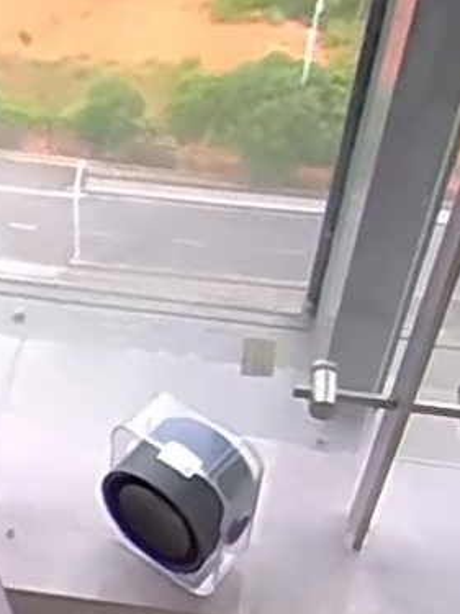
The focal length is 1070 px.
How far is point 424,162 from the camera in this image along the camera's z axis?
1420 mm

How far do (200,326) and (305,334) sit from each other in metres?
0.12

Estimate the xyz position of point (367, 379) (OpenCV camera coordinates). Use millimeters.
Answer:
(187, 100, 1491)

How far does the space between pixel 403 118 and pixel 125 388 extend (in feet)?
1.58

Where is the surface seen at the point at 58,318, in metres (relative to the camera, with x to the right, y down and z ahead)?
(-0.198, 0.013, 1.225)

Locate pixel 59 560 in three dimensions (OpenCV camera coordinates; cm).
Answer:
(-16.0, 24.0, 99.5)

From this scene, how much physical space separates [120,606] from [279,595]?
14.7cm

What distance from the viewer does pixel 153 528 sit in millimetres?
954

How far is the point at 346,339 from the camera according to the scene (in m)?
1.48

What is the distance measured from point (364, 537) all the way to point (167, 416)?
223 millimetres

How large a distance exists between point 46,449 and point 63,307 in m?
0.21

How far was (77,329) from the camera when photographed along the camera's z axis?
122.2cm

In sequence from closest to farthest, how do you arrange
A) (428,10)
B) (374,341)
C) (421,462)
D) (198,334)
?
(421,462)
(428,10)
(198,334)
(374,341)

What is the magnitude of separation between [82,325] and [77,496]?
24.1 cm

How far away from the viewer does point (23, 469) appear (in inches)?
41.97

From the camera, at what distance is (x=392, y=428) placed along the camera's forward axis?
37.44 inches

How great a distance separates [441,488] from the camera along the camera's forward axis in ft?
3.34

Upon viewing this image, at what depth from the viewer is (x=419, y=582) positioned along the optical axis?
1.05m

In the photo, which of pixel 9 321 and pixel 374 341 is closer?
pixel 9 321

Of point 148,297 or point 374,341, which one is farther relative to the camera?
point 374,341

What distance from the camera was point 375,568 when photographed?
106.3cm

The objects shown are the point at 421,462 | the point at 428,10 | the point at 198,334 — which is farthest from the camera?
the point at 198,334
